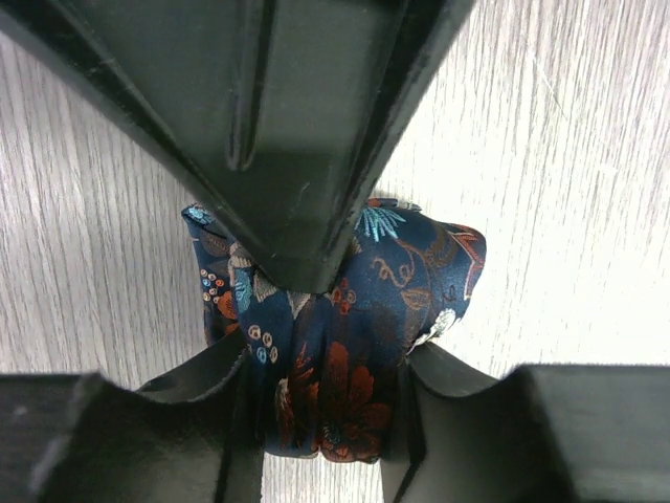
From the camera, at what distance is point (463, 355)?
0.168 m

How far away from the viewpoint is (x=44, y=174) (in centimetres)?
13.3

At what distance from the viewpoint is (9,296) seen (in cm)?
14.2

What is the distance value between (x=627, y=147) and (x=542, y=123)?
36 mm

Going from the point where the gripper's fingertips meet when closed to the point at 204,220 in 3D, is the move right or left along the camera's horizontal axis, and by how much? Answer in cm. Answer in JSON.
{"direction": "left", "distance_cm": 4.0}

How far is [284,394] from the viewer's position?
97 millimetres

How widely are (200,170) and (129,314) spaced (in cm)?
10.0

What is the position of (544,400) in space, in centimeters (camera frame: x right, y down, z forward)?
(1.9, 1.3, 3.7)

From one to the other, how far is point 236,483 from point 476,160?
0.411ft

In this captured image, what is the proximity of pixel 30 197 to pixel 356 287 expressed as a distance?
0.384 ft

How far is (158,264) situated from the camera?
0.475 feet

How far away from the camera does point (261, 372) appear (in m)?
0.096

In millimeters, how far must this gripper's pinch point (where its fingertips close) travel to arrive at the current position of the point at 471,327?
61

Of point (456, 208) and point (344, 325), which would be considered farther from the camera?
point (456, 208)

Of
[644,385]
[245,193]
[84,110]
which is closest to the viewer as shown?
[644,385]

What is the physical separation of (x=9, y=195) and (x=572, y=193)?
0.198 metres

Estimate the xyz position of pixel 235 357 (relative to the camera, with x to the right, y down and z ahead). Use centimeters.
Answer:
(-2.2, 2.3, 8.9)

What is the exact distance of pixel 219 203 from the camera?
2.99 inches

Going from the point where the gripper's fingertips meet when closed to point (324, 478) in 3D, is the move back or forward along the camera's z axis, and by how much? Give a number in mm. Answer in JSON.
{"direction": "forward", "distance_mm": 27}

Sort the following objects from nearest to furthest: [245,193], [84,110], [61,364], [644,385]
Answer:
1. [644,385]
2. [245,193]
3. [84,110]
4. [61,364]

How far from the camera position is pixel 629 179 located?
15.6cm

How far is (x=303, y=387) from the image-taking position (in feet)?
0.316

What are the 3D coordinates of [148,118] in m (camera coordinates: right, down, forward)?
(-0.029, -0.021, 0.063)

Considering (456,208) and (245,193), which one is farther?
(456,208)

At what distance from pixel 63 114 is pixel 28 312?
0.071 meters

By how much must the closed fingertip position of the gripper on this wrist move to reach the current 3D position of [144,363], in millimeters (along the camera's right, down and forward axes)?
(-69, 23, 5)

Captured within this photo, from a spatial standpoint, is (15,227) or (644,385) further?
(15,227)
